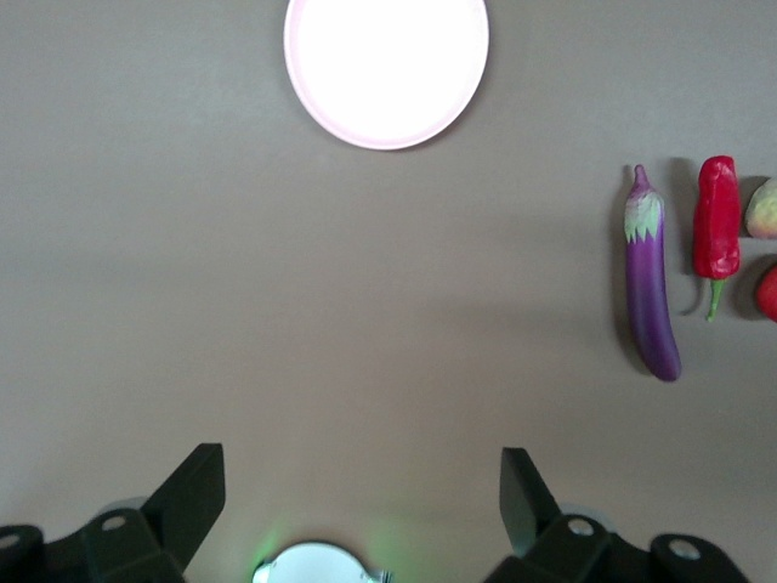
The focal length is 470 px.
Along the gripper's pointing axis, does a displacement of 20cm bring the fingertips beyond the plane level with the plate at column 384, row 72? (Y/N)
N
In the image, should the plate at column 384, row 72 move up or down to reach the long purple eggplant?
down
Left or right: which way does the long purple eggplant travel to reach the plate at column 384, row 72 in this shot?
left
